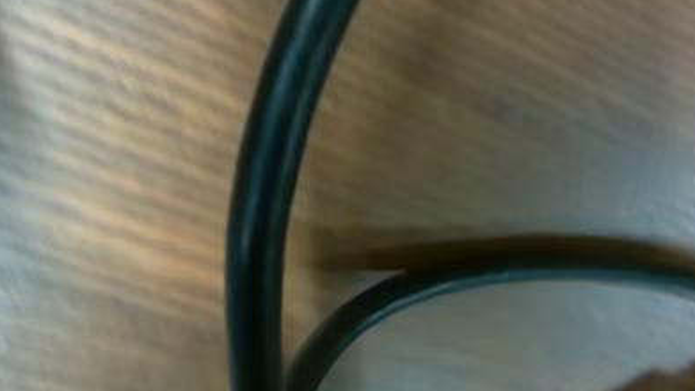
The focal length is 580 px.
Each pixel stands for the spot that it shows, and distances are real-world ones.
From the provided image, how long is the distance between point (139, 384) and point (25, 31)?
0.063 meters

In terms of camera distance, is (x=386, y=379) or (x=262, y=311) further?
(x=386, y=379)

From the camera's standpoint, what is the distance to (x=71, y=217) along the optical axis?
0.288 ft

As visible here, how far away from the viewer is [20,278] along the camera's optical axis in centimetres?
8.9

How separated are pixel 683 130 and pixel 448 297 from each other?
5.0 cm

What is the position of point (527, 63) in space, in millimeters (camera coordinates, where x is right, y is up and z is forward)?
(28, 21, 97)

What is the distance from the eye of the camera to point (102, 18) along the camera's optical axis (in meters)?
0.080

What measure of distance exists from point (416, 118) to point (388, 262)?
0.026 m

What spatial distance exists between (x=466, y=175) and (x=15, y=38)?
0.074 metres

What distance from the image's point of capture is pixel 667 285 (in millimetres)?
116

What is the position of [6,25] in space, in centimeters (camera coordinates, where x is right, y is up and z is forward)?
(-4.8, 2.4, 7.7)

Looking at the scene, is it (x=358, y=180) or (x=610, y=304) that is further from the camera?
(x=610, y=304)

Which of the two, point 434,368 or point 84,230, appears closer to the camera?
point 84,230

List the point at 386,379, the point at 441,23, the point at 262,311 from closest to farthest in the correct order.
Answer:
1. the point at 262,311
2. the point at 441,23
3. the point at 386,379

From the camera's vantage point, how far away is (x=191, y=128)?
8.8 cm

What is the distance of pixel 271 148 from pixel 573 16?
57 millimetres

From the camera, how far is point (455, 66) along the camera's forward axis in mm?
94

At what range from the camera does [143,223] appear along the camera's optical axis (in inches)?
3.58

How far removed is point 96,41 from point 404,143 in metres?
0.050

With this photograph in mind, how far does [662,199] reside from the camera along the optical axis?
112 mm

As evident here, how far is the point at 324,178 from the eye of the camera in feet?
0.312

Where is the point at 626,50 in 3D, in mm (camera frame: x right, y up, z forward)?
(45, 24, 100)

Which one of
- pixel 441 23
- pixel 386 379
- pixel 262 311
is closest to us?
pixel 262 311
